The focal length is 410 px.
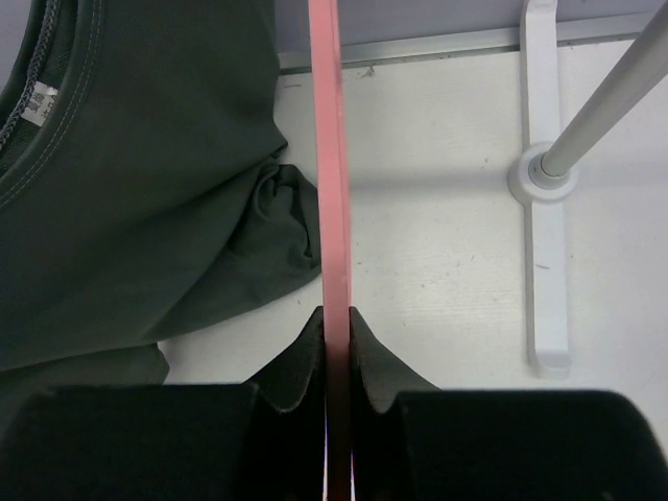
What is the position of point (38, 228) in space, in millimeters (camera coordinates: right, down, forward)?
(-169, -16, 225)

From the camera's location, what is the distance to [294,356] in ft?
0.326

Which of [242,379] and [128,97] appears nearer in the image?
[128,97]

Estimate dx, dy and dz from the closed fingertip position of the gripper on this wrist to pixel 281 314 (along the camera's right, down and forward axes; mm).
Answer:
(-62, 42, 276)

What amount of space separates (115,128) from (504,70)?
0.378m

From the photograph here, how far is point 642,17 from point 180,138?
0.472m

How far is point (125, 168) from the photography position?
258 millimetres

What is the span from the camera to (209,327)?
43.4cm

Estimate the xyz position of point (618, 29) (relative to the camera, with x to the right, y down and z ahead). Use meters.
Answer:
(0.286, -0.236, 0.421)

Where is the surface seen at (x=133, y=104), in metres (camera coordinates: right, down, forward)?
(-0.124, -0.090, 0.241)

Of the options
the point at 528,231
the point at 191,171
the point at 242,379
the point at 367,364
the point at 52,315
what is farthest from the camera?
the point at 242,379

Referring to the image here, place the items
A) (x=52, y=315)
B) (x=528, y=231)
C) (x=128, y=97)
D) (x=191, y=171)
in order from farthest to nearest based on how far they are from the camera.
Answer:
(x=528, y=231) → (x=191, y=171) → (x=52, y=315) → (x=128, y=97)

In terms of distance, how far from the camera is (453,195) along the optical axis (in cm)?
41.6

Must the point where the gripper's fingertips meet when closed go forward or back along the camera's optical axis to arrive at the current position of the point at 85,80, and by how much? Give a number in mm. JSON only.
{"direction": "forward", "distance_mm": 59}

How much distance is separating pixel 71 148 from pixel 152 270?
0.416ft

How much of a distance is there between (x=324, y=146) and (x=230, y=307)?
0.320 meters

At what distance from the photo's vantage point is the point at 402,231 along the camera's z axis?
419 mm

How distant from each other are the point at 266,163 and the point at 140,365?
22.0cm

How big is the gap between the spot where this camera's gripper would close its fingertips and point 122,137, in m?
0.184

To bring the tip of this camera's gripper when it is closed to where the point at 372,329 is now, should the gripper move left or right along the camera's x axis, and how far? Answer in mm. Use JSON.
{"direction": "right", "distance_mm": 31}

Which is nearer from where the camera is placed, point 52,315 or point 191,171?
point 52,315

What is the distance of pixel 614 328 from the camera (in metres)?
0.377

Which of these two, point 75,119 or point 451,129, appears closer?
point 75,119

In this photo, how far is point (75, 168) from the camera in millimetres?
227

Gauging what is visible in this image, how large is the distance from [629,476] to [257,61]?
37.3 centimetres

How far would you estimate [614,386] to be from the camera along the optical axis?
37.0 cm

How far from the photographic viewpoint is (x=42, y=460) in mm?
30
